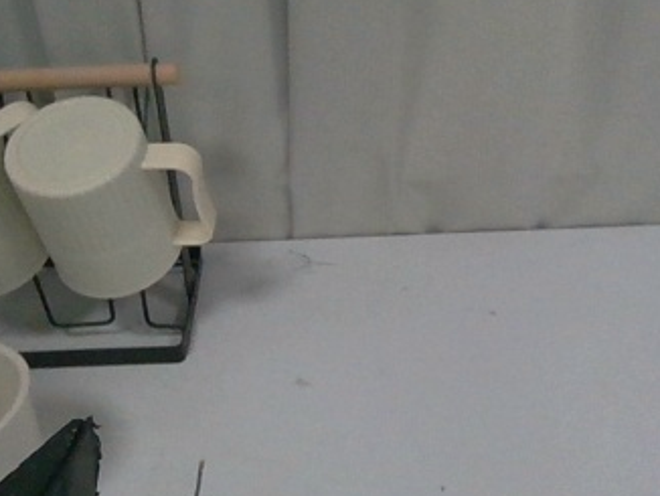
[INFO] distance camera to point 561,256: 62 cm
[INFO] distance camera to point 434,84: 56 cm
[INFO] distance camera to point 407,213: 64 cm
[INFO] distance camera to point 262,416: 48 cm
[INFO] distance camera to point 268,86: 56 cm
[INFO] distance camera to point 7,160: 43 cm
[INFO] point 39,345 camera depth: 53 cm
